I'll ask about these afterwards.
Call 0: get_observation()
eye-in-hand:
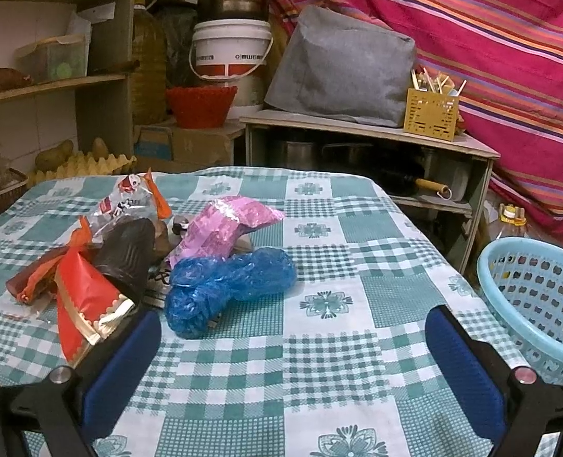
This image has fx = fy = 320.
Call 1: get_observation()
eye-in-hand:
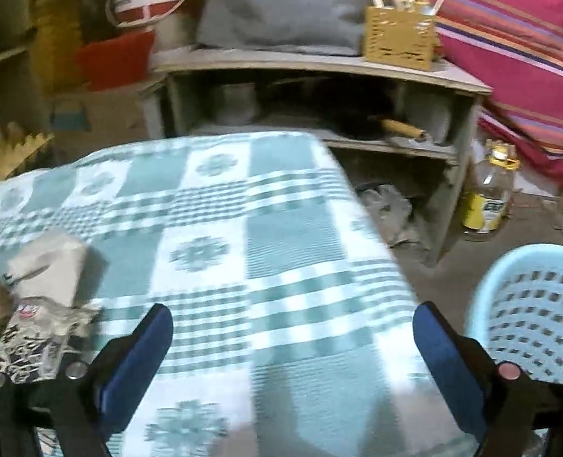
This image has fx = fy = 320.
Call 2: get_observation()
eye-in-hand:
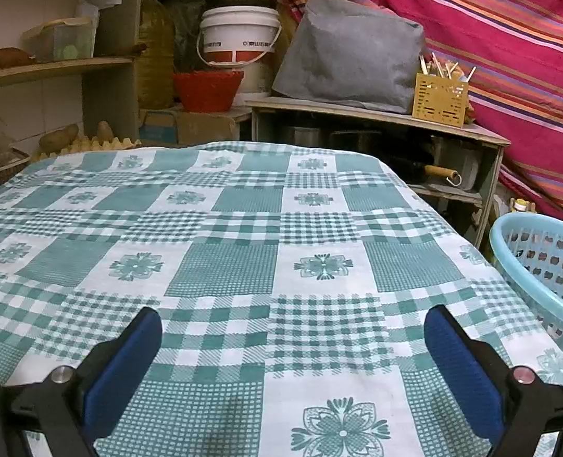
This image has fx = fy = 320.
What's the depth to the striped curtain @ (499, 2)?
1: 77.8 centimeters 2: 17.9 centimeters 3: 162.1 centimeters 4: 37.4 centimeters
1

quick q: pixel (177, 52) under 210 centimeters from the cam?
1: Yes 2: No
1

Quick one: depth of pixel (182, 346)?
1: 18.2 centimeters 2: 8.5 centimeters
1

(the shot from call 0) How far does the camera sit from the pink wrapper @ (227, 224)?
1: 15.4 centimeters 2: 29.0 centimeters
2

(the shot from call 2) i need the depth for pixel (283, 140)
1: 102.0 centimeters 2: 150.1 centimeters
1

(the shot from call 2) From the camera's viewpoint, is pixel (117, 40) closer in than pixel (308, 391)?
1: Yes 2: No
2

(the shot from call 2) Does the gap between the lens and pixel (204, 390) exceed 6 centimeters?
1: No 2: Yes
2

